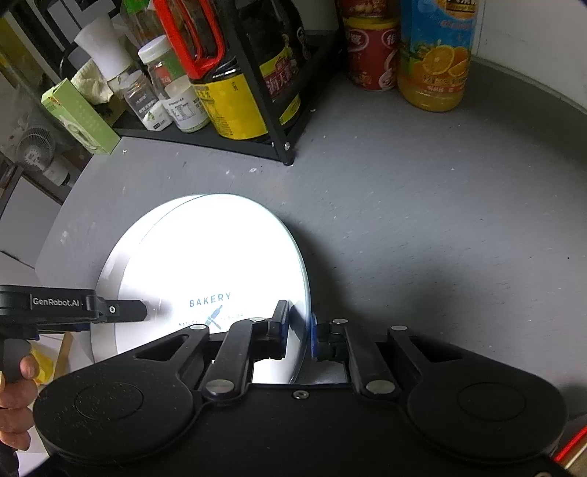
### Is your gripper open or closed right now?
My gripper looks closed, with its fingertips together at the plate's edge.

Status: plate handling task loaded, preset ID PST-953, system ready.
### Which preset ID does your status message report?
The preset ID is PST-953.

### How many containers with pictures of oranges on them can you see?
I can see one.

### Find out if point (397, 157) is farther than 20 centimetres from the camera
yes

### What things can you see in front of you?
White plates, a black rack, spice jars, red-handled scissors, a dark bottle with a yellow label, red cans, an orange drink container, a green box and a hand

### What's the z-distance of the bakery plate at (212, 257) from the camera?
18.8 centimetres

